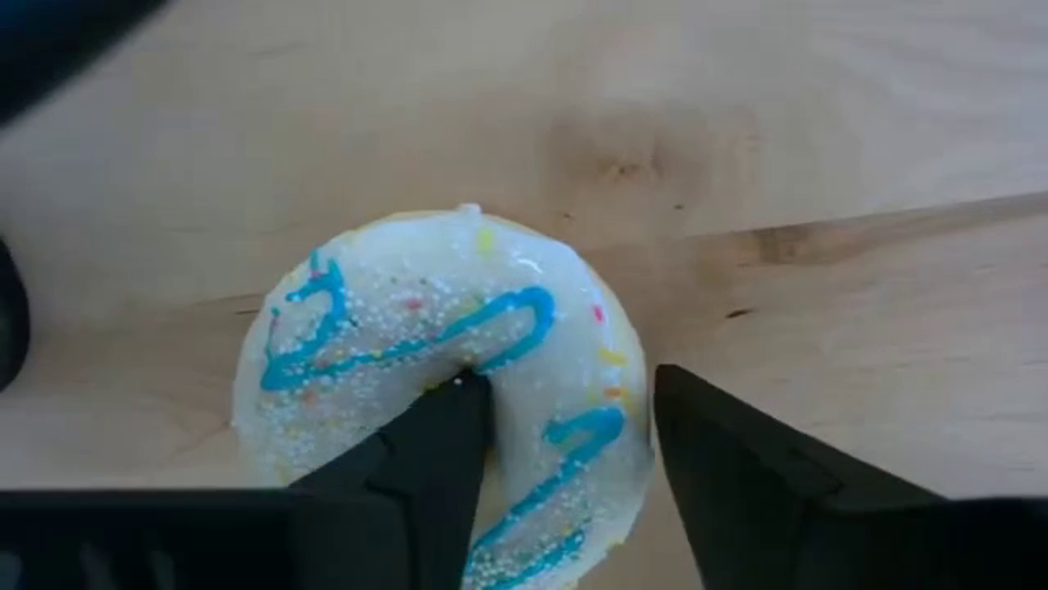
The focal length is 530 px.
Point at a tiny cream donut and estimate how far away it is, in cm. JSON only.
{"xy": [434, 294], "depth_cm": 8.4}
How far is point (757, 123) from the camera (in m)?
0.098
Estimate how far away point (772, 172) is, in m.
0.100
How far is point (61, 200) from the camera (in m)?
0.126
